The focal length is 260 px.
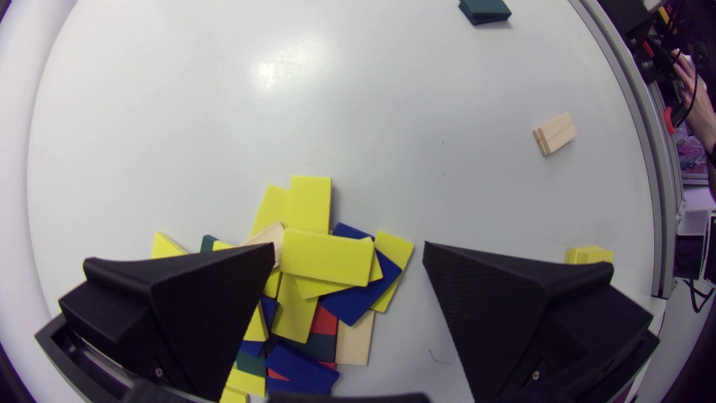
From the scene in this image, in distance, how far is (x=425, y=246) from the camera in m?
0.117

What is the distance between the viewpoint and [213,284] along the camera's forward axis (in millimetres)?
63

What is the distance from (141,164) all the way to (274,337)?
0.505 ft

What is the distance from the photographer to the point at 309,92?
0.144 meters

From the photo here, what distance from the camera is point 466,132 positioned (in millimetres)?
139

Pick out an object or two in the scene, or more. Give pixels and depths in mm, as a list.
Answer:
- flat yellow brick (327,257): 115 mm

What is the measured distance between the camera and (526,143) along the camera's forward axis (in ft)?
0.449

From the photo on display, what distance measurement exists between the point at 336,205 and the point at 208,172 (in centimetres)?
8.3

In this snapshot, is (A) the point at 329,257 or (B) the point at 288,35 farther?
(B) the point at 288,35

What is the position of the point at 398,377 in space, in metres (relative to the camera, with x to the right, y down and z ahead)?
(0.033, 0.125, 0.126)

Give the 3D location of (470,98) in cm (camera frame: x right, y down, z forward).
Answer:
(7.7, -5.3, 14.1)

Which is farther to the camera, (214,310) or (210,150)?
(210,150)

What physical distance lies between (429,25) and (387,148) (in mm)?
98

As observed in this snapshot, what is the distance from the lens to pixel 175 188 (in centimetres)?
14.2

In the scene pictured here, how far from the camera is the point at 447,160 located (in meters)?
0.138

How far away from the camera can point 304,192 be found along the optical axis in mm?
127

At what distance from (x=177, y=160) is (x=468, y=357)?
0.620 feet

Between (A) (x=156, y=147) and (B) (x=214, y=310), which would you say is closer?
(B) (x=214, y=310)
